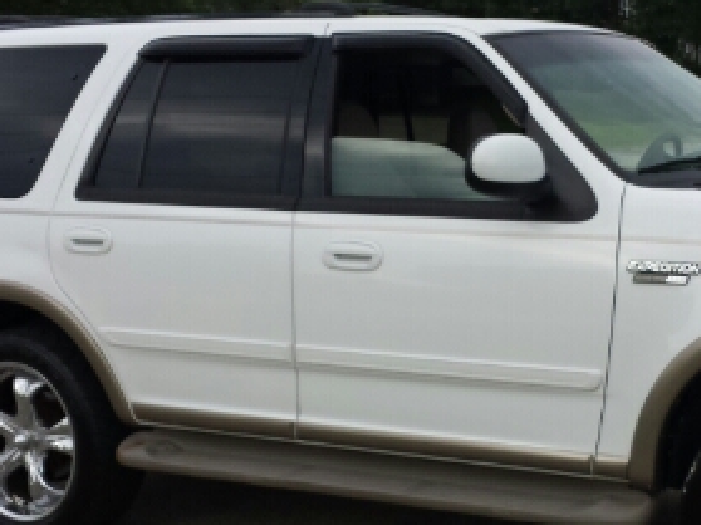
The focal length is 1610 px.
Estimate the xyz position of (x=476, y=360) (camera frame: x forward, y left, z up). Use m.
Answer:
(4.94, -0.39, -0.30)

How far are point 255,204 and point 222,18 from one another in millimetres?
853

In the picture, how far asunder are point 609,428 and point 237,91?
6.05 feet

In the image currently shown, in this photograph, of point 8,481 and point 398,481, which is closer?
point 398,481

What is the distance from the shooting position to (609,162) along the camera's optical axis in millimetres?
4860

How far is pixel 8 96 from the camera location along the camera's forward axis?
20.5ft

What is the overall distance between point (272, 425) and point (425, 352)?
2.27ft

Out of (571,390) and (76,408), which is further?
(76,408)

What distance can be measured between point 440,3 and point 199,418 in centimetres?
7340

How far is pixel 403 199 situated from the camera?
17.0 ft

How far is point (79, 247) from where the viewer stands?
5828mm

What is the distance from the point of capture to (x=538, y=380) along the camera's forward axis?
4.83 metres

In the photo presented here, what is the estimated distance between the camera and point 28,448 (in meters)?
6.13

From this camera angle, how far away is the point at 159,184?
5.73 meters

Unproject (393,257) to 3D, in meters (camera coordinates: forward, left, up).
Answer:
(5.10, -0.14, 0.02)

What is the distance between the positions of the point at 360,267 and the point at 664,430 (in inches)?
44.2

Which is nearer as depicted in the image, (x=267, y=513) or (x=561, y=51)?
(x=561, y=51)

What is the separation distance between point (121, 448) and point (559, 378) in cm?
178

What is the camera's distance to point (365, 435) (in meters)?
5.23

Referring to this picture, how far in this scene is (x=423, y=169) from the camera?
17.2 feet

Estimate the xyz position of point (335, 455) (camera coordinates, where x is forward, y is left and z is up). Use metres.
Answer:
(5.40, 0.05, -0.65)
